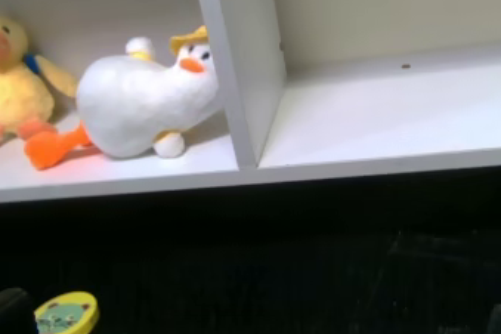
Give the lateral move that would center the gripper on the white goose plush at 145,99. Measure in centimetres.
9.0 centimetres left

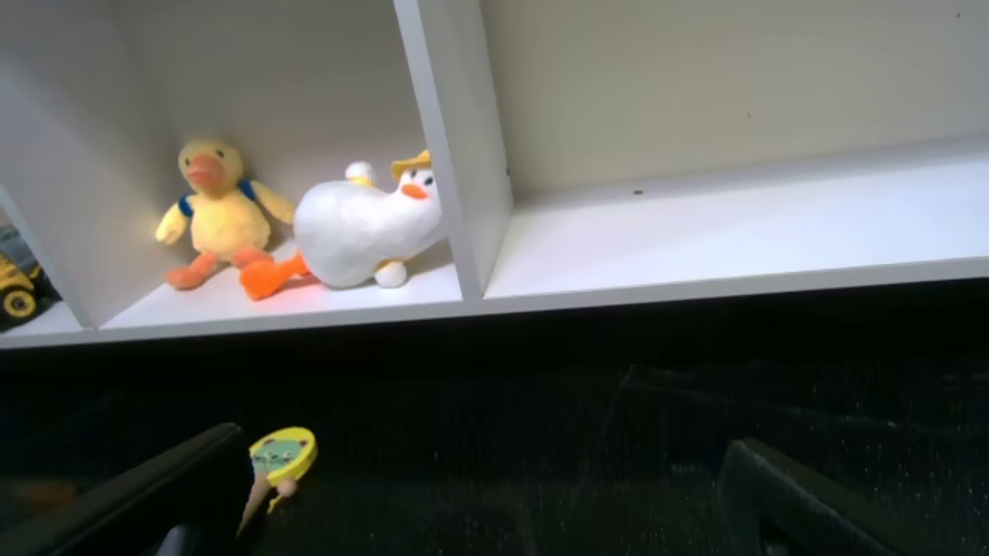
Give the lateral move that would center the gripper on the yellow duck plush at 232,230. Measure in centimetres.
23.3 centimetres left

